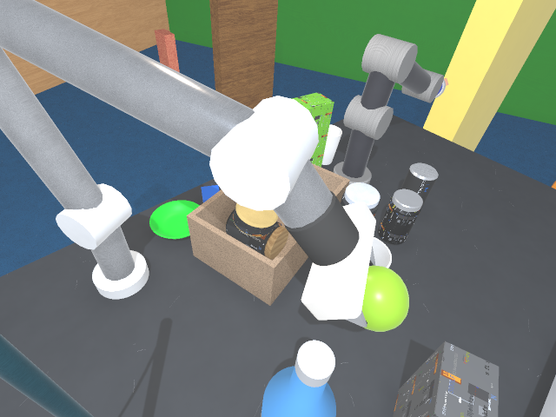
<question>The can at column 254, row 221 is how far from the camera?</question>
<answer>0.604 meters.</answer>
<question>Is the bowl at column 172, row 219 more in the foreground than the surface at column 12, row 216?</question>
<answer>Yep.</answer>
<question>Is distance camera to the jar at column 400, row 216 smaller than 1 meter?</question>
<answer>Yep.</answer>
<question>Tell me if the surface at column 18, row 309 is nearer to the camera than 0.31 meters.</question>
<answer>Nope.</answer>
<question>How far is the can at column 254, row 221 away from the bowl at column 172, row 219?</question>
<answer>0.255 meters.</answer>
<question>Which lies at the greater depth: the surface at column 254, row 180 or the surface at column 262, row 243?</question>
<answer>The surface at column 262, row 243.</answer>
<question>Which one's nearer, the surface at column 260, row 249 or the surface at column 334, row 260?</question>
<answer>The surface at column 334, row 260.</answer>
